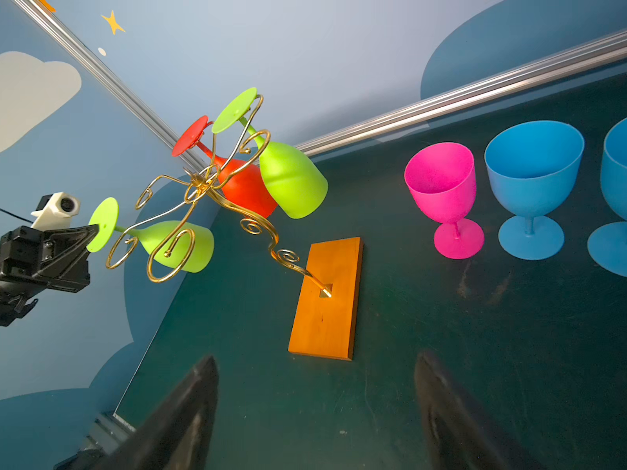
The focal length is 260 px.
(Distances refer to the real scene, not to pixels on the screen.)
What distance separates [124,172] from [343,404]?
0.835m

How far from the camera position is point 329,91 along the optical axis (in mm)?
620

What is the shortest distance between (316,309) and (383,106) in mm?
462

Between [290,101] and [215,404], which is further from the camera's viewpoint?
[290,101]

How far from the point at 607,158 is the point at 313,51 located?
20.26 inches

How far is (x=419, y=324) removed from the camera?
0.414 m

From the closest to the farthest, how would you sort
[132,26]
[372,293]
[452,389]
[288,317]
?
[452,389] → [372,293] → [288,317] → [132,26]

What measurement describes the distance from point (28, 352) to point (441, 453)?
903 mm

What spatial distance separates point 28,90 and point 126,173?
0.869 feet

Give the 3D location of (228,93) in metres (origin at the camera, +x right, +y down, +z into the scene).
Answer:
(-0.231, -0.363, 0.692)

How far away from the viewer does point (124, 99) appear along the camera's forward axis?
2.541 feet

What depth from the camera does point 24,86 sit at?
2.023 feet

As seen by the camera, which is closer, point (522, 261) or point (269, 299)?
point (522, 261)

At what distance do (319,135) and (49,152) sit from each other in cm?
69.8

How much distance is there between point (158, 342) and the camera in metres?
0.753

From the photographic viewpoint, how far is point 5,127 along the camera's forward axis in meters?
0.593

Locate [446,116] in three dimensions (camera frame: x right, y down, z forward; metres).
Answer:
(0.293, -0.246, 0.570)

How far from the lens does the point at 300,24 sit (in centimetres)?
51.4

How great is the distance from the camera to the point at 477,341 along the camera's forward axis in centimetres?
36.5

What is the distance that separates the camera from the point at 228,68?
2.077 feet

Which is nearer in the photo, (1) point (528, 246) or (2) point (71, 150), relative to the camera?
(1) point (528, 246)

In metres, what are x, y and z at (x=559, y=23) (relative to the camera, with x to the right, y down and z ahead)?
(0.412, -0.331, 0.420)

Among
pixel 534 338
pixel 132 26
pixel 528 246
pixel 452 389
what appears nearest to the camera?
pixel 452 389
